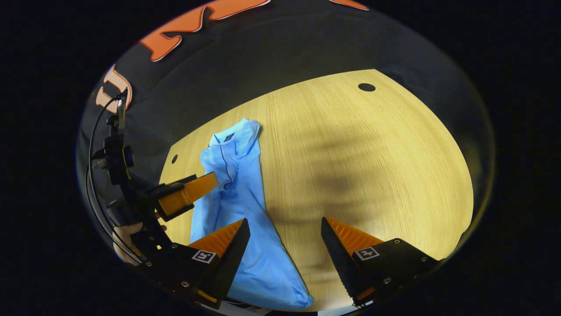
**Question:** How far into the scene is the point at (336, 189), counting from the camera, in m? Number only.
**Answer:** 0.214

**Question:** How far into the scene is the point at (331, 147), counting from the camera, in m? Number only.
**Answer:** 0.258

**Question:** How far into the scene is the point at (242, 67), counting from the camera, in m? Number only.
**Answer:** 0.334

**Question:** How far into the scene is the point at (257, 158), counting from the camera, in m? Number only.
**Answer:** 0.316

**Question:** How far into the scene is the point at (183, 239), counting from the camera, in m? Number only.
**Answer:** 0.283

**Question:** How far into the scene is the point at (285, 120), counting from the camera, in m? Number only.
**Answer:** 0.351

